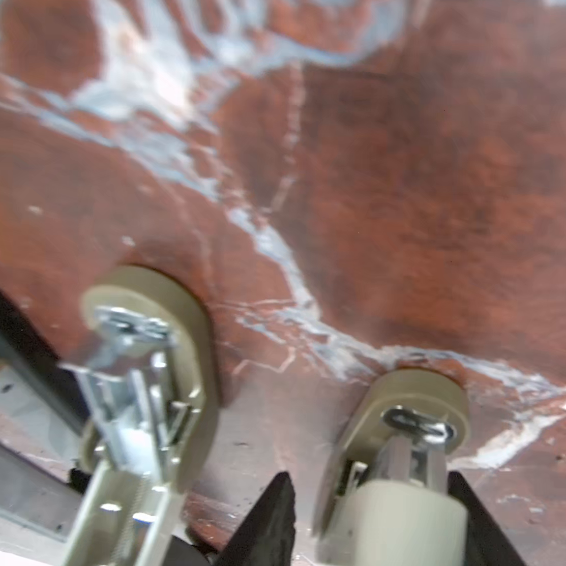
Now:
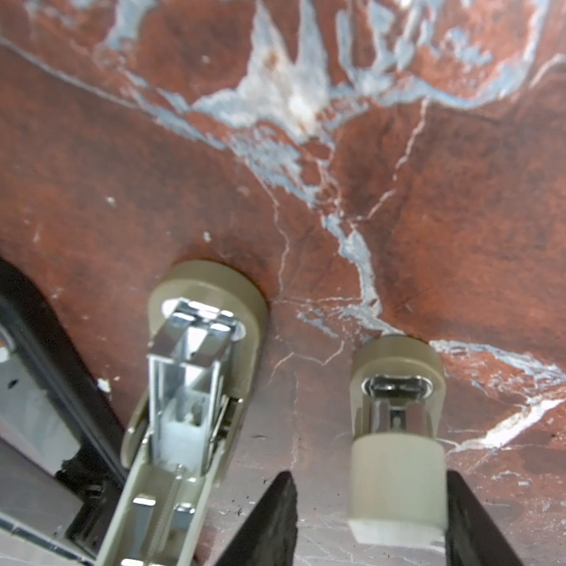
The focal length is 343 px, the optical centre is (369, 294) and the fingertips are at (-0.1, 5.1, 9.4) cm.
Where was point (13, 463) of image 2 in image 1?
[8, 462]
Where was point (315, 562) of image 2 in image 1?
out of view
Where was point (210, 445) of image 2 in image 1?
[166, 453]
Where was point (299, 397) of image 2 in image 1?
[267, 405]
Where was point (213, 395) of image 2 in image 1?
[145, 404]
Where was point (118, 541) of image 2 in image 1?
[85, 545]
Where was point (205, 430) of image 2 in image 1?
[152, 439]
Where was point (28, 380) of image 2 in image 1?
[21, 385]
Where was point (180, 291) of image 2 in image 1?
[106, 298]
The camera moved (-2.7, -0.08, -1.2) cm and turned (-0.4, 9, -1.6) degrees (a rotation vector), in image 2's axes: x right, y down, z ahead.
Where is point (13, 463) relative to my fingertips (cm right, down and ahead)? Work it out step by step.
In image 1: (8, 462)
Lens distortion: small
With the camera's turn undone = (8, 462) rotated by (0.4, -9, 1.6) degrees = (-134, 482)
Shift in x = -134 - 13 = -147 px
Pixels from centre = -134 - 369 = -503 px
Depth = (focal length * move right - pixels from centre * move ahead) / shift = (343 * (-2.7) - (-503) * (-1.2)) / (-147) = (-926.1 - 603.6) / (-147) = -1529.7 / (-147) = 10.4 cm
Right of the camera ~ -10.8 cm
Down from the camera ~ 4.8 cm
Offset = (right, down, depth) - fingertips = (-10.8, 4.8, 10.4) - (-0.1, 5.1, 9.4) = (-10.7, -0.3, 1.0) cm
Is that point where the fingertips would close? no
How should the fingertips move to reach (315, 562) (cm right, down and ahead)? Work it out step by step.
In image 1: out of view, so can't triangulate
Estimated depth ~ 23.7 cm
Right of the camera ~ -3.8 cm
Down from the camera ~ 17.3 cm
Offset = (right, down, depth) - fingertips = (-3.8, 17.3, 23.7) - (-0.1, 5.1, 9.4) = (-3.7, 12.2, 14.3) cm
Is that point where the fingertips would close? no
